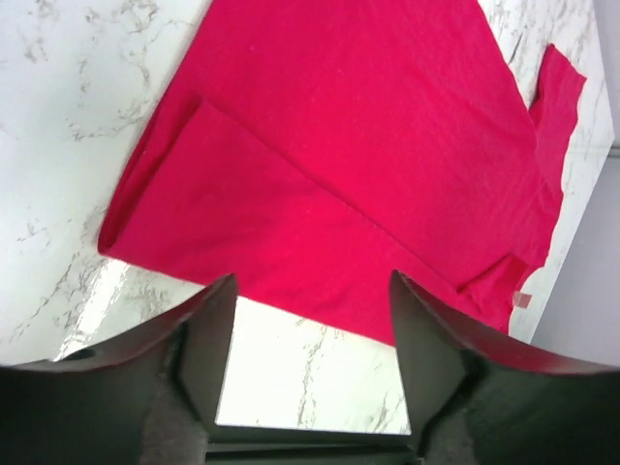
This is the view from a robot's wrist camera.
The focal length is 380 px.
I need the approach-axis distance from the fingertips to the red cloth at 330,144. 16.7 cm
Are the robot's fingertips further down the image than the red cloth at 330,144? yes
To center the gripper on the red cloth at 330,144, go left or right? right
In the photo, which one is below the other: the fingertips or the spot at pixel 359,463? the spot at pixel 359,463
